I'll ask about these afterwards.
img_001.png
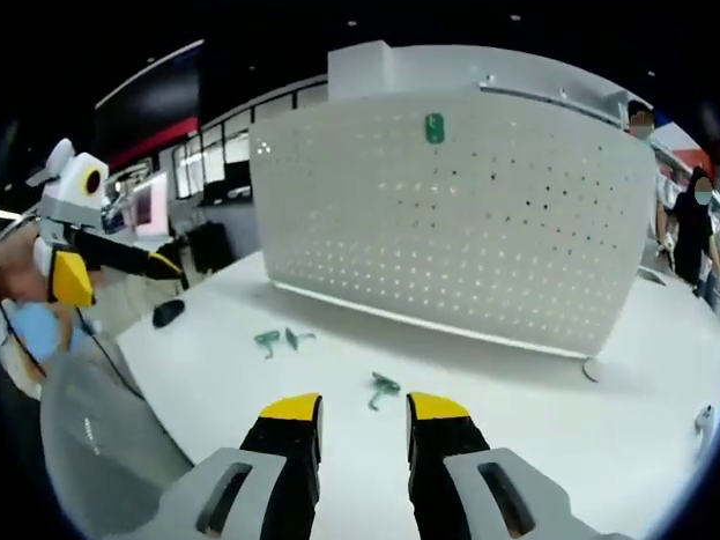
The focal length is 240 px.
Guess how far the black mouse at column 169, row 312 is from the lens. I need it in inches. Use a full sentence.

From where the picture was taken, the black mouse at column 169, row 312 is about 16.7 inches away.

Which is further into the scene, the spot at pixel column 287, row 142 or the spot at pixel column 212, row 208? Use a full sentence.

When the spot at pixel column 287, row 142 and the spot at pixel column 212, row 208 are compared by camera distance, the farther is the spot at pixel column 212, row 208.

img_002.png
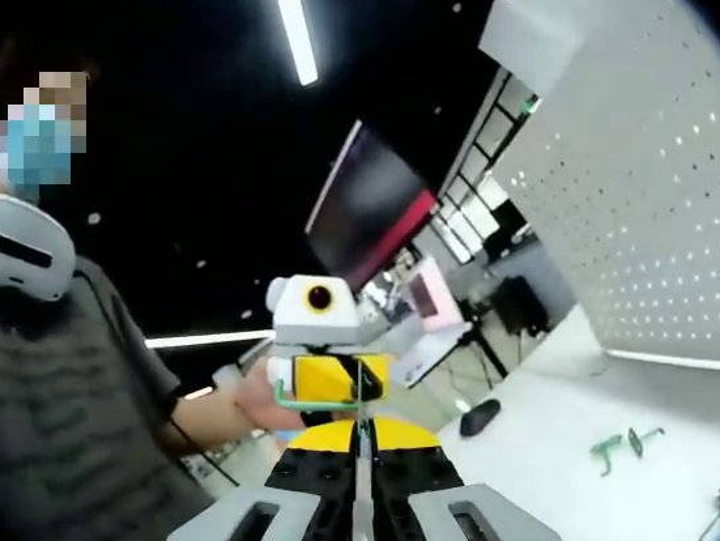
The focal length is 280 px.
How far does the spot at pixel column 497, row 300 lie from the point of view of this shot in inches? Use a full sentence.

Along the camera's viewing axis, the spot at pixel column 497, row 300 is 97.7 inches out.

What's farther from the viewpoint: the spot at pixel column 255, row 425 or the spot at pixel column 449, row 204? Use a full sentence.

Of the spot at pixel column 255, row 425 and the spot at pixel column 449, row 204, the one farther from the camera is the spot at pixel column 449, row 204.

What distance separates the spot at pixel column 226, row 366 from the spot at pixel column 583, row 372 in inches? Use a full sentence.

The actual distance between the spot at pixel column 226, row 366 and the spot at pixel column 583, row 372 is close to 256.7 inches.

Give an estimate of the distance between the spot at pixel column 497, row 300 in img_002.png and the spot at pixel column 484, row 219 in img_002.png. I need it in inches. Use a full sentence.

A straight line from the spot at pixel column 497, row 300 in img_002.png to the spot at pixel column 484, row 219 in img_002.png would be 116.9 inches long.

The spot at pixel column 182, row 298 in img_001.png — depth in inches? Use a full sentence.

The spot at pixel column 182, row 298 in img_001.png sits 20.3 inches from the camera.

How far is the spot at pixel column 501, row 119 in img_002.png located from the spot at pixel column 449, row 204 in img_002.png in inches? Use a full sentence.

The spot at pixel column 501, row 119 in img_002.png and the spot at pixel column 449, row 204 in img_002.png sit about 94.9 inches from each other.

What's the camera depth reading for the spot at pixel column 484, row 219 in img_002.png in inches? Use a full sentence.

As far as I can tell, the spot at pixel column 484, row 219 in img_002.png is 194.2 inches from the camera.

